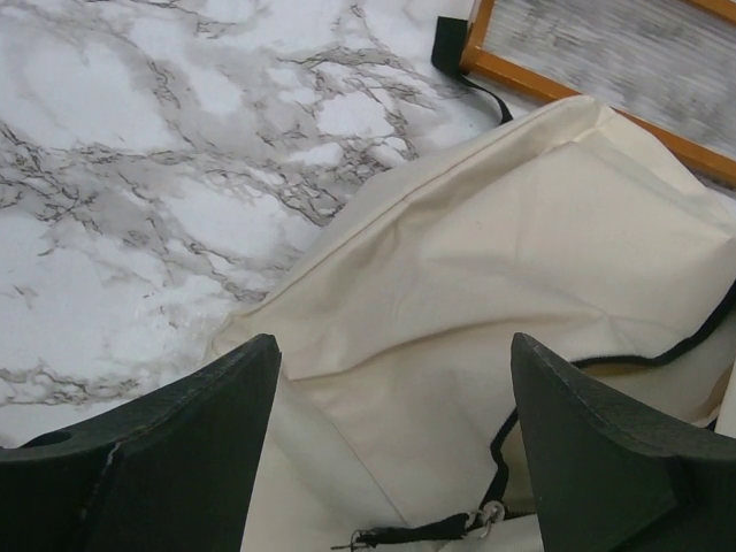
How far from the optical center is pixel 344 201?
375 millimetres

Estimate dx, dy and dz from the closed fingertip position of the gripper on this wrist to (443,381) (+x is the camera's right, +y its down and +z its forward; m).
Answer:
(0.032, 0.034, 0.108)

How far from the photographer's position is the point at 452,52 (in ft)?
1.335

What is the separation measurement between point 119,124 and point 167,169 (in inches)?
1.79

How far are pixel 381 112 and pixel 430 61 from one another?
6.6 centimetres

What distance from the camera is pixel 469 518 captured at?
24.5 centimetres

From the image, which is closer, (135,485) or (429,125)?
(135,485)

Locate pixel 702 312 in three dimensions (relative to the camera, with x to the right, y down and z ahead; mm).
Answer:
(175, 19, 243)

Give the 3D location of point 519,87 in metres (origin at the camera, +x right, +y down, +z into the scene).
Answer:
(0.123, -0.153, 0.395)

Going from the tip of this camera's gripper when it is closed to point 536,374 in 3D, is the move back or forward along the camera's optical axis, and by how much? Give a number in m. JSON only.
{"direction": "back", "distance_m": 0.036}

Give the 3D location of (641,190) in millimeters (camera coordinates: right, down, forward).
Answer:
(159, -50, 275)

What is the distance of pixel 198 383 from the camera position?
0.106m

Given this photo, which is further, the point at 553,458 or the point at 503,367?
the point at 503,367

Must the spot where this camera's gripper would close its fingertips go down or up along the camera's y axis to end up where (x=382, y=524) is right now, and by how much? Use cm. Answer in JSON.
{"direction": "down", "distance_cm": 11.2}

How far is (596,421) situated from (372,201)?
23.7cm

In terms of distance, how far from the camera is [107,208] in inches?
13.82

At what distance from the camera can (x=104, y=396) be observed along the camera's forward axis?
32.7cm

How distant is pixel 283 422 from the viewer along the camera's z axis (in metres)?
0.282

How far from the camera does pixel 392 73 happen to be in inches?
15.87

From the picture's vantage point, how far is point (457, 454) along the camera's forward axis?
25.3 cm

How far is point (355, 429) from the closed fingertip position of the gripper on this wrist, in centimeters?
14.5

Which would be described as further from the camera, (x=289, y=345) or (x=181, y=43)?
(x=181, y=43)

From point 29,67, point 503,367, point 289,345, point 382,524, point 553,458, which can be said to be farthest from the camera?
point 29,67

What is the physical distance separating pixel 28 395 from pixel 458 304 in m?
0.268

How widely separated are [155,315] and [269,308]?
8.8 centimetres

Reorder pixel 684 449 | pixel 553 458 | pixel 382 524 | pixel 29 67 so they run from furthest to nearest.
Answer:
pixel 29 67 → pixel 382 524 → pixel 553 458 → pixel 684 449

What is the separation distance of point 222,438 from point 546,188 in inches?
9.18
